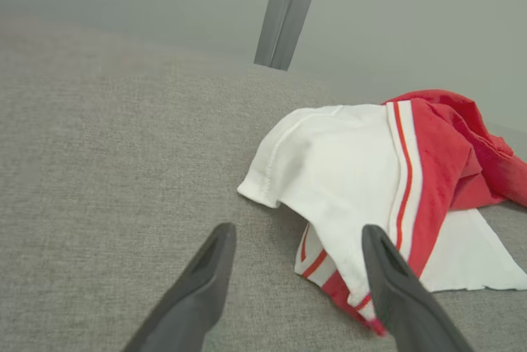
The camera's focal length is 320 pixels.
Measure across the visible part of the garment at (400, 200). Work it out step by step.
Real size ≈ 20.9 cm
Opposite edges: (286, 117), (521, 288)
Apparent size = √((521 − 286)² + (288 − 117)²) = 291 px
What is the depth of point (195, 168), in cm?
20.0
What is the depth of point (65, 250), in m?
0.14
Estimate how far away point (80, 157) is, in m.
0.18
